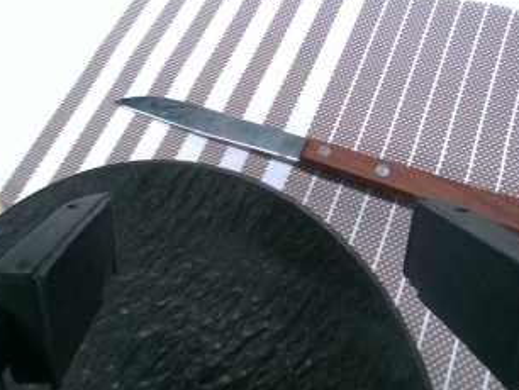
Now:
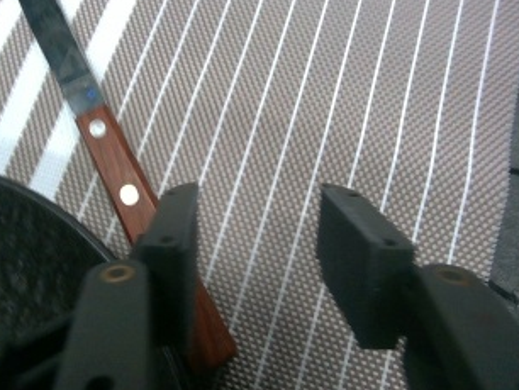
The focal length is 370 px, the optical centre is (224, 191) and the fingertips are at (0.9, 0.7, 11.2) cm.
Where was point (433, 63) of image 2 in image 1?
out of view
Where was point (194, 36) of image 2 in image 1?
[380, 107]
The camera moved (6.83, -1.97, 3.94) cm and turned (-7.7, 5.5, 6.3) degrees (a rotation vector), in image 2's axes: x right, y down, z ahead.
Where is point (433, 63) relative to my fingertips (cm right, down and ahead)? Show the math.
Same point in image 1: out of view, so can't triangulate
Depth by eye ≈ 13.7 cm
Right of the camera = (x - centre x) · depth / focal length = (433 - 224) · 13.7 / 370 = 7.7 cm
Down from the camera = (y - centre y) · depth / focal length = (63 - 191) · 13.7 / 370 = -4.7 cm
From the fingertips = (right, down, depth) - fingertips = (7.7, -4.7, 13.7) - (0.9, 0.7, 11.2) = (6.8, -5.4, 2.5) cm
Is that point where the fingertips would close? no
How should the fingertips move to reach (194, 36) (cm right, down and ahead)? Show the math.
Same point in image 1: (380, 107)
Lens distortion: small
Corrected for the turn = (380, 107) rotated by (7.7, -5.5, -6.3) degrees = (333, 42)
Parallax in x = 333 - 194 = 139 px
Pixels from centre = 333 - 224 = 109 px
Depth = (focal length · move right - pixels from centre · move ahead) / parallax = (370 · 6.83 - 109 · 3.94) / 139 = (2527.1 - 429.46) / 139 = 2097.64 / 139 = 15.1 cm
Right of the camera = (x - centre x) · depth / focal length = (194 - 224) · 15.1 / 370 = -1.2 cm
Down from the camera = (y - centre y) · depth / focal length = (36 - 191) · 15.1 / 370 = -6.3 cm
From the fingertips = (right, down, depth) - fingertips = (-1.2, -6.3, 15.1) - (0.9, 0.7, 11.2) = (-2.1, -7.0, 3.9) cm
Is that point where the fingertips would close? no
